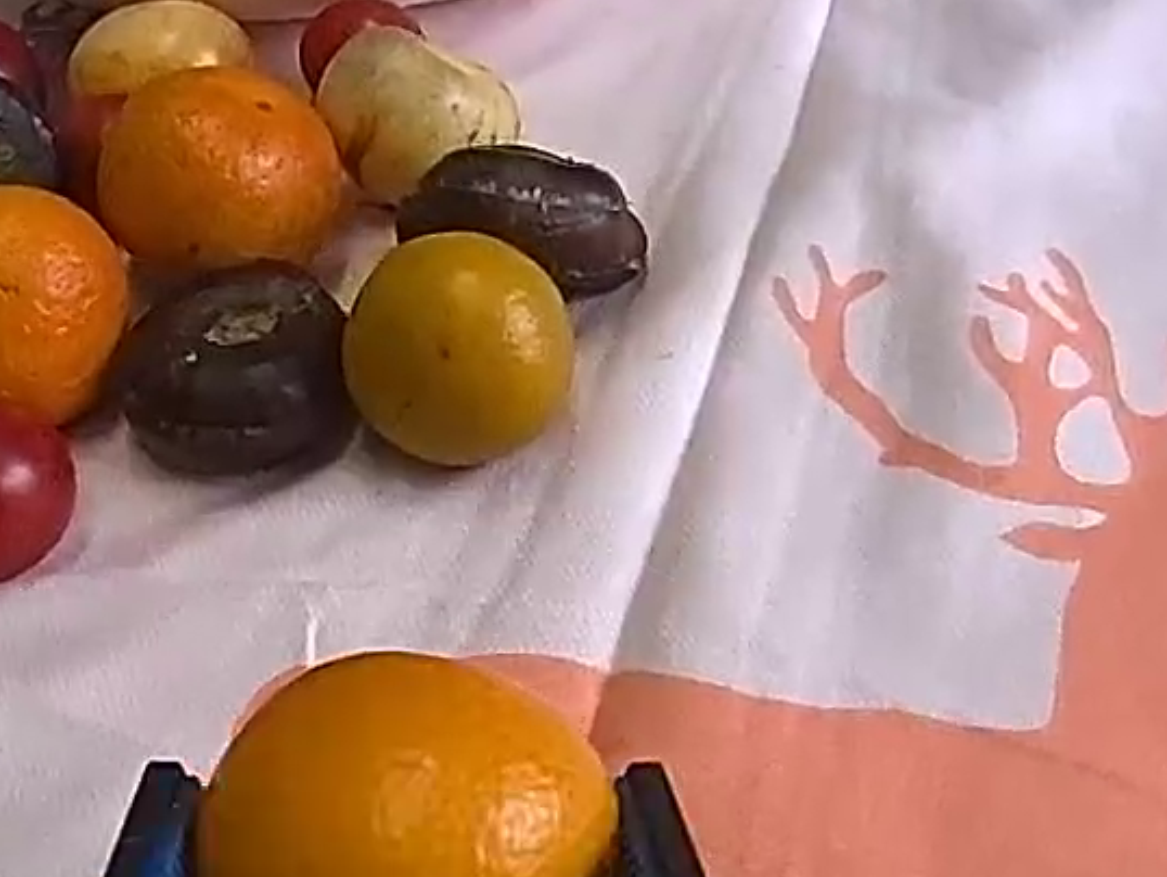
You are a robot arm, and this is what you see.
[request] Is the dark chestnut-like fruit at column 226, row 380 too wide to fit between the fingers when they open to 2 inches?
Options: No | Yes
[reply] No
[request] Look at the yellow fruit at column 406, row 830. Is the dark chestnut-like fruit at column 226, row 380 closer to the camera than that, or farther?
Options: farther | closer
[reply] farther
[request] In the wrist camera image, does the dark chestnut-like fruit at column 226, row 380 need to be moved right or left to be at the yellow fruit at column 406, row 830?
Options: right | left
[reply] right
